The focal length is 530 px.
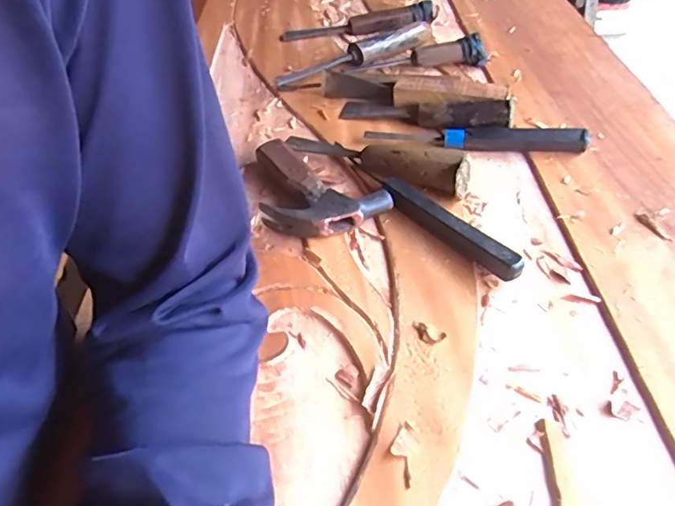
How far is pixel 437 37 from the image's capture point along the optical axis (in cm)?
75.1

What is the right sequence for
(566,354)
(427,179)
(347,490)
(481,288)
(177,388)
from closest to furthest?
1. (177,388)
2. (347,490)
3. (566,354)
4. (481,288)
5. (427,179)

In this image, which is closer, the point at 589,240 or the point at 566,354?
the point at 566,354

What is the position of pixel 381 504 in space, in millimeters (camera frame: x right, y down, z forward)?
(26, 144, 312)

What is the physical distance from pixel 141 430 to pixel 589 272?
0.342 m

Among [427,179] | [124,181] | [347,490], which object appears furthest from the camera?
[427,179]

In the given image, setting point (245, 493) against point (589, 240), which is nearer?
point (245, 493)

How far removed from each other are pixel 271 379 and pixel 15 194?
21.9 cm

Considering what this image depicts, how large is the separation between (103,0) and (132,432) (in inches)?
7.64

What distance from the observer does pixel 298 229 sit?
18.16 inches

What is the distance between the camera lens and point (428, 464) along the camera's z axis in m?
0.326

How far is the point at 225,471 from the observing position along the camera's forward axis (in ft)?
0.868

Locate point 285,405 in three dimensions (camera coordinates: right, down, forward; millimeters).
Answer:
(-34, 102, 365)

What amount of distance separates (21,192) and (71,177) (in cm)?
2.4

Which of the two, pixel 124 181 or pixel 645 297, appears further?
pixel 645 297

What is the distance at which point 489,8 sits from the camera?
31.16 inches

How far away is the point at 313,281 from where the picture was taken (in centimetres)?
43.6

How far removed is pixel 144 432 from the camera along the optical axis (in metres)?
0.267

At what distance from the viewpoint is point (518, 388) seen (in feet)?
1.176

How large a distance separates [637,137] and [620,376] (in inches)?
11.90

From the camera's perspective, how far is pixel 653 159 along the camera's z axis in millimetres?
512

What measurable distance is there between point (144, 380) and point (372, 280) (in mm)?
201

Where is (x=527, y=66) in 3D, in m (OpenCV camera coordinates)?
(0.248, -0.243, 0.660)
